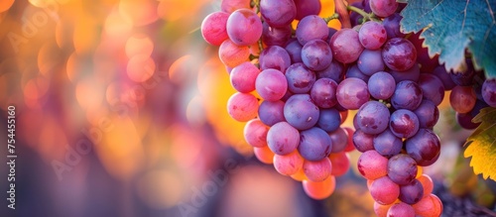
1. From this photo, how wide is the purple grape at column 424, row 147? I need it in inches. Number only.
0.7
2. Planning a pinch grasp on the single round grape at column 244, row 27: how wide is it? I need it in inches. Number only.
0.7
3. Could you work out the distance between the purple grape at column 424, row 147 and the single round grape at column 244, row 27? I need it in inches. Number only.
4.1
